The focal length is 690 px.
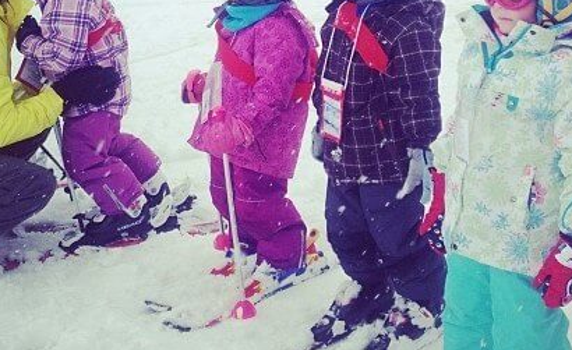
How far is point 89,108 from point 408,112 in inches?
89.3

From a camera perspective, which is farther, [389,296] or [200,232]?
[200,232]

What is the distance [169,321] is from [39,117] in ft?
4.68

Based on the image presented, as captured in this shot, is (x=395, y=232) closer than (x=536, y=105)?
No

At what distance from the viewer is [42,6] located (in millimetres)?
4178

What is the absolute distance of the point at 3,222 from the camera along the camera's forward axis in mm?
4210

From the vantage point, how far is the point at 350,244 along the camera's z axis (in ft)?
11.5

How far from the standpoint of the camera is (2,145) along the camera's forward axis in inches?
159

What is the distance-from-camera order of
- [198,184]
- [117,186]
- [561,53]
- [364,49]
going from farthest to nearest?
[198,184] → [117,186] → [364,49] → [561,53]

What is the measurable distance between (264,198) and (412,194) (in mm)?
972

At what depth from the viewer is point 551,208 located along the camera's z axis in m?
2.42

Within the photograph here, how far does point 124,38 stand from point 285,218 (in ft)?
5.46

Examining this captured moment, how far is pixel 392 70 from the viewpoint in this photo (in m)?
3.02

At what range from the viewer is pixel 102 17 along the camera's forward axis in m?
4.20

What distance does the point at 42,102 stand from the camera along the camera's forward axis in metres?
4.10

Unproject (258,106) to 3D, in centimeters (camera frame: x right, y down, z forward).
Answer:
(-13, -34, 338)

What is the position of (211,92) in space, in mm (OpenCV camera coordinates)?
(-389, -430, 3591)

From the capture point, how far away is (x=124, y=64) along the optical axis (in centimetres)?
449

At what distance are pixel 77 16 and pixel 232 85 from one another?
113 centimetres

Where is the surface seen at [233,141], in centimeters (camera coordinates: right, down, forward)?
(-26, -17, 345)

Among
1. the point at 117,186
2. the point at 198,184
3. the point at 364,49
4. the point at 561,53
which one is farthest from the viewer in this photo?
the point at 198,184

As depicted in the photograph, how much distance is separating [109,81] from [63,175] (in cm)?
142
